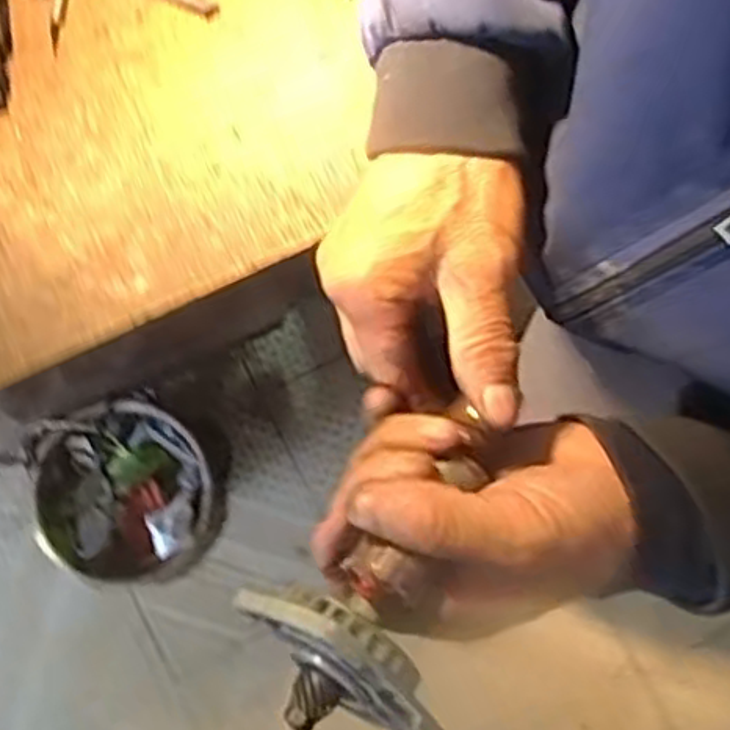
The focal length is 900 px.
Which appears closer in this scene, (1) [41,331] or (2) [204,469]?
(1) [41,331]

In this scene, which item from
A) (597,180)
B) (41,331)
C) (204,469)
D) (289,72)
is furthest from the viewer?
(204,469)

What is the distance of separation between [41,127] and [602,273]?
376 mm

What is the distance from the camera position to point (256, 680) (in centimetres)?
128.7

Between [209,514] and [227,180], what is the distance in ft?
1.986

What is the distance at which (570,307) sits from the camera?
374 mm

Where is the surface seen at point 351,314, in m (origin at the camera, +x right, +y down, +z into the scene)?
(-0.006, -0.021, 0.363)

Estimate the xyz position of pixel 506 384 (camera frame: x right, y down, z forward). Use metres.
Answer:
(0.050, 0.006, 0.354)

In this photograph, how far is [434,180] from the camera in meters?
0.348

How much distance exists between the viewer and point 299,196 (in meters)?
0.578

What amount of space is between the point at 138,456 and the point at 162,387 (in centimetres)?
18.1

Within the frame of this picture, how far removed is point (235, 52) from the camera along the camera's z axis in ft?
1.922

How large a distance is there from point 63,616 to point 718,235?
44.59 inches

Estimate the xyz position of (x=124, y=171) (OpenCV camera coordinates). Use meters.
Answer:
(-0.156, -0.127, 0.565)

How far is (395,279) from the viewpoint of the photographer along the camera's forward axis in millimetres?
351

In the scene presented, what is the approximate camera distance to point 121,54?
571mm

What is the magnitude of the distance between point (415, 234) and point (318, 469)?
0.990m

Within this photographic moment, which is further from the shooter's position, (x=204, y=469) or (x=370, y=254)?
(x=204, y=469)

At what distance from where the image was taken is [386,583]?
343mm

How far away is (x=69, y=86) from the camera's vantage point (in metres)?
0.561

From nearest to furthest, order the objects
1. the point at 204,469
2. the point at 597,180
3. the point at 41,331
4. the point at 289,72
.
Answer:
the point at 597,180 → the point at 41,331 → the point at 289,72 → the point at 204,469

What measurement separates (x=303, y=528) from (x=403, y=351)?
0.950m

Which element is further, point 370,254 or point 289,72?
point 289,72
